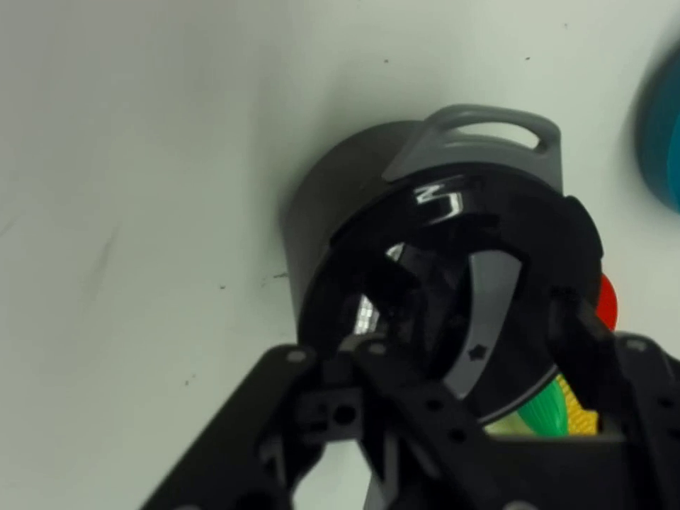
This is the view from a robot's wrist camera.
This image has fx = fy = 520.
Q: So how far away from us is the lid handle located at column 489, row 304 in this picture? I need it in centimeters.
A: 16.8
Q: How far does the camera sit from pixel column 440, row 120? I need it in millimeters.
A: 152
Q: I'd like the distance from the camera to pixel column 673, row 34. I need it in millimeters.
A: 231
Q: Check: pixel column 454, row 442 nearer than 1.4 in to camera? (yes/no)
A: No
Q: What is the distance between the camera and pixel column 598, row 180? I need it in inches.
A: 10.2
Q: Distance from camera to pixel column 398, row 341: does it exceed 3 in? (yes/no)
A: Yes
